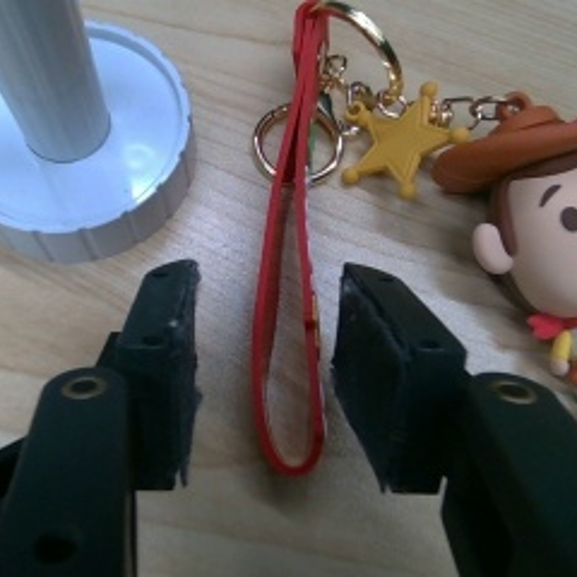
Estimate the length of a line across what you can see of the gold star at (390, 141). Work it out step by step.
Physical size ≈ 2.7 cm
Edge pixels: (355, 181), (436, 93)
Size in the image = sqrt((436 - 355)^2 + (181 - 93)^2) = 120 px
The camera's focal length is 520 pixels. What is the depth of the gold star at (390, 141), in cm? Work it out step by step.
Distance from the camera = focal length * physical size / size in the image = 520 * 2.7 / 120 = 11.7 cm
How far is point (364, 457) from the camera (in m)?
0.111
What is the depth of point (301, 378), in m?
0.116
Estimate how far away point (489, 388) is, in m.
0.069
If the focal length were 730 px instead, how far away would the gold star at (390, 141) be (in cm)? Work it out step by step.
Distance from the camera = focal length * physical size / size in the image = 730 * 2.7 / 120 = 16.4 cm
